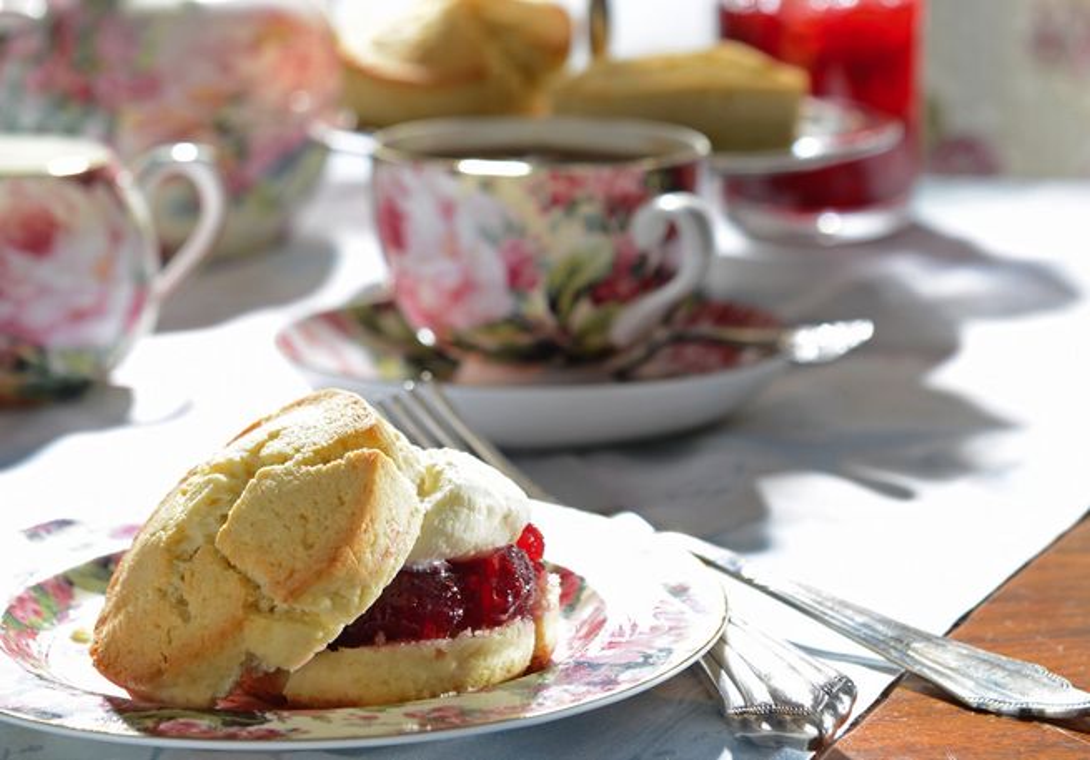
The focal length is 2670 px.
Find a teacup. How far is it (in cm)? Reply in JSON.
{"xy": [540, 231], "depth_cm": 81.9}
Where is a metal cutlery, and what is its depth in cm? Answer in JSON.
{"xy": [731, 666], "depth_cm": 62.0}
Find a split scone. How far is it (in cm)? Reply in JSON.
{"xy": [328, 571], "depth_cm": 58.1}
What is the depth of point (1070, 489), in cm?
76.2
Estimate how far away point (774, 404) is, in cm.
85.5
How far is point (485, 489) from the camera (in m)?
0.608
